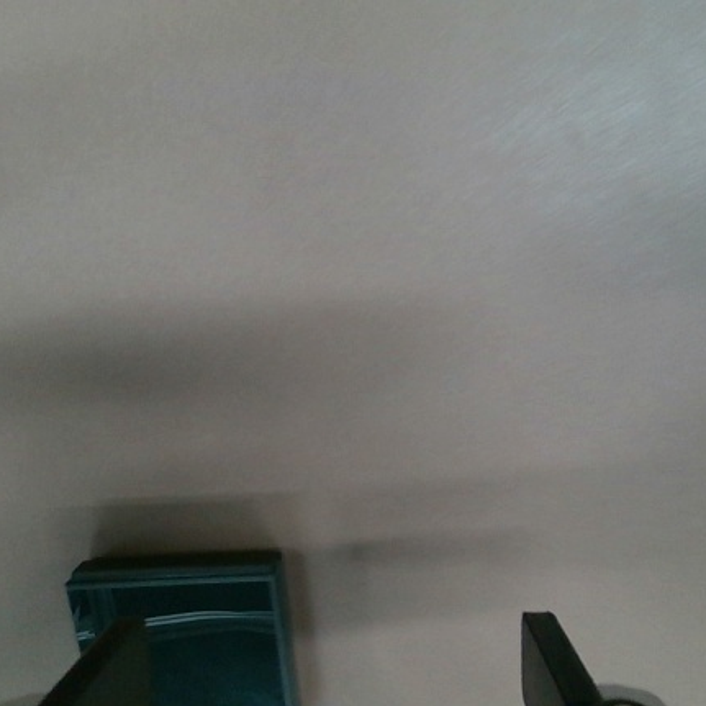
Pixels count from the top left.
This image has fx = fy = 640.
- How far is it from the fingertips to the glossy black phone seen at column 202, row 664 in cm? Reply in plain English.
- The glossy black phone seen at column 202, row 664 is located 7.8 cm from the end effector's fingertips.
